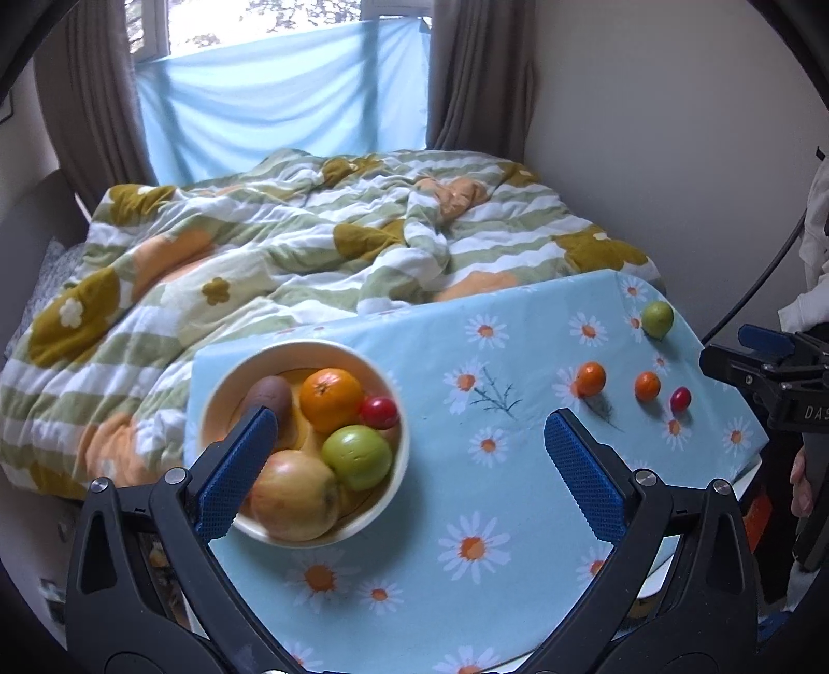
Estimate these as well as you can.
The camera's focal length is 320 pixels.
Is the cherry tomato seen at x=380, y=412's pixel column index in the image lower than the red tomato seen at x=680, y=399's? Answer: yes
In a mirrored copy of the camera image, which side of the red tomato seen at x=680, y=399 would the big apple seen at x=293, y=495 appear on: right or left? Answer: right
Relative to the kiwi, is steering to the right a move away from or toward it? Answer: away from
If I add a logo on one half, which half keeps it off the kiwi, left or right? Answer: right
